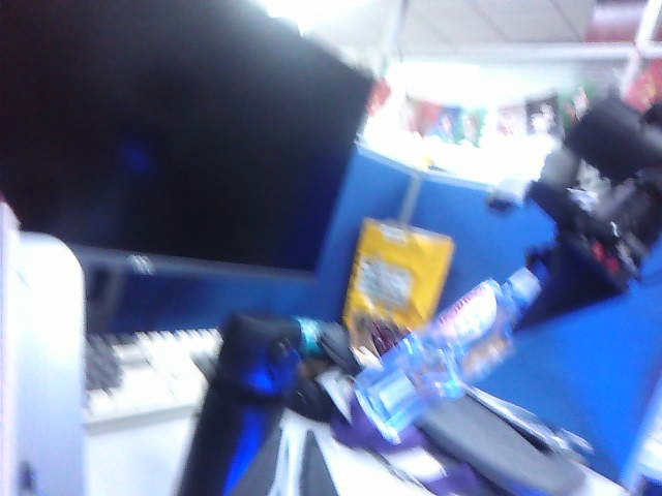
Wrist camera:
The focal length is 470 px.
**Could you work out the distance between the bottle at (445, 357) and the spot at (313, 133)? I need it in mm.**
440 mm.

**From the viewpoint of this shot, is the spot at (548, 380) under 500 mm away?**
No.

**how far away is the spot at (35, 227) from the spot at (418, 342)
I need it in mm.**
405 mm.

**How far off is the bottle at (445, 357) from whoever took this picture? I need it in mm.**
389 mm.

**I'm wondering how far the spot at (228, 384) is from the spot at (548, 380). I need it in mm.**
709 mm.

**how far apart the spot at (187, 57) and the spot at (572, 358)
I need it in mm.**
769 mm.

